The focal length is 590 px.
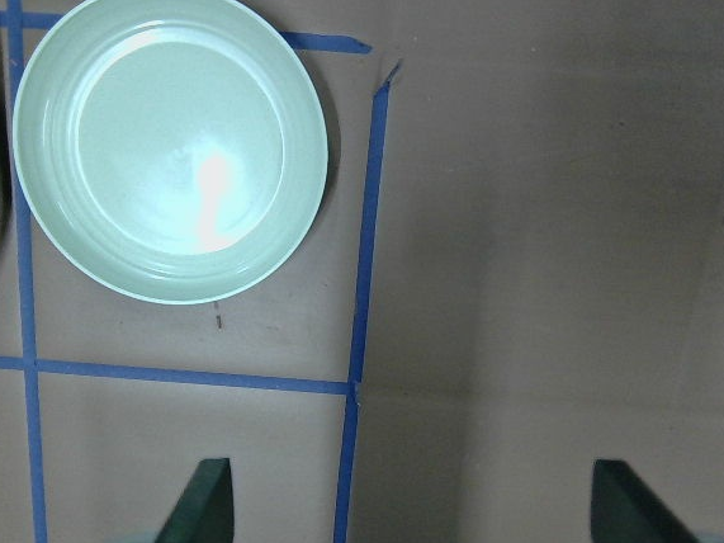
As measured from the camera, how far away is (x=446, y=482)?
45.1cm

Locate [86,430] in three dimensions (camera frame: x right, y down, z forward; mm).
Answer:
(-208, 120, 438)

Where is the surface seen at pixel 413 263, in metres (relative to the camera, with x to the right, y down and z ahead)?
(0.037, -0.006, 0.415)

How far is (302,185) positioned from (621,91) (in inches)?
8.69

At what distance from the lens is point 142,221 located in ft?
1.313

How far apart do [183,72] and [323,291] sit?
172mm

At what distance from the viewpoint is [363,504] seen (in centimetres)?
45.4

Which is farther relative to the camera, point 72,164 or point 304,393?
point 304,393

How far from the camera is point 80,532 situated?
1.499 feet

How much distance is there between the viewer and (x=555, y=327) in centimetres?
42.6

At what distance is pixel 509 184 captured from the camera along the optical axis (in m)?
0.404

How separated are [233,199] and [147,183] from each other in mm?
59

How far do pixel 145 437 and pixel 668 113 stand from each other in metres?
0.438

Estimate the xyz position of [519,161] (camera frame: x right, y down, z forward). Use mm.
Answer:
(107, -74, 401)

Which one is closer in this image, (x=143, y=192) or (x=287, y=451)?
(x=143, y=192)

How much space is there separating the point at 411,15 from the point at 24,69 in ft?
0.836

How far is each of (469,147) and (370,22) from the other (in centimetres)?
10.4

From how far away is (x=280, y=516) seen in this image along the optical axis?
0.456 metres

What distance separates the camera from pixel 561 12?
38.1cm

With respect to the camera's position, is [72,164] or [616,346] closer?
[72,164]

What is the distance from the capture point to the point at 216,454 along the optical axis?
44.4 centimetres
